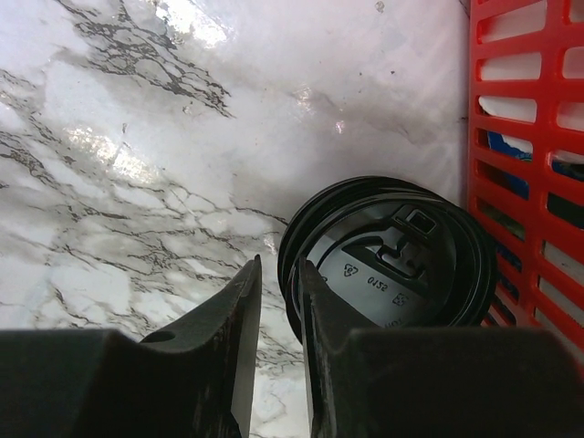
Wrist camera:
the point at (306, 18) further than 9 cm from cam
(a) Yes
(b) No

(a) Yes

Estimate the distance between the camera and the point at (533, 182).
(a) 12.6 cm
(b) 18.3 cm
(c) 26.5 cm

(a) 12.6 cm

Could you estimate how far the point at (297, 308) is from the camera?
(a) 16.4 cm
(b) 9.8 cm
(c) 5.8 cm

(a) 16.4 cm

camera distance: the point at (168, 57) less than the point at (255, 177)?
(a) No
(b) Yes

(b) Yes

